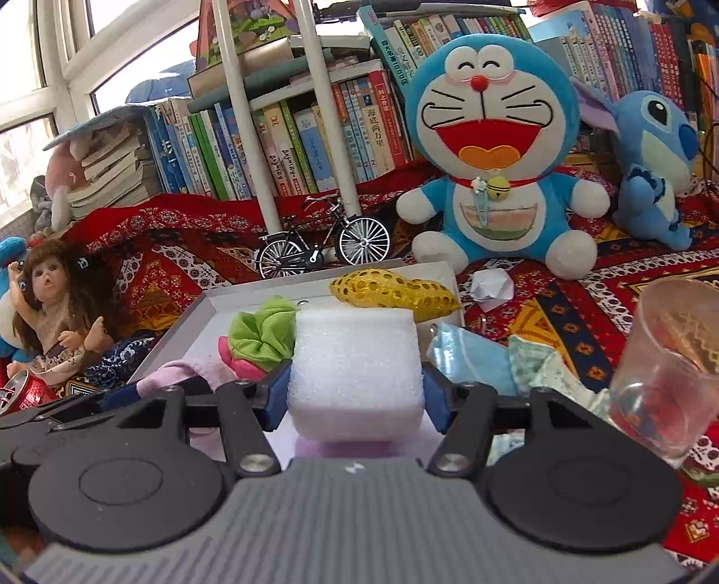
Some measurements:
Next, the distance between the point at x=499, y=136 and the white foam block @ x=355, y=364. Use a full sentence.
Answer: The distance of the point at x=499, y=136 from the white foam block @ x=355, y=364 is about 23.5 centimeters.
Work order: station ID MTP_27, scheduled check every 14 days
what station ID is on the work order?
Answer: The station ID is MTP_27.
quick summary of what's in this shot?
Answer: A gripper holds a white foam block over a tray of soft items, with plush toys, a doll, a model bicycle and rows of books behind it on a red patterned cloth.
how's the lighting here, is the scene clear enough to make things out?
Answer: Daylight comes in from the windows at the left, and the scene is clear enough to make out the objects.
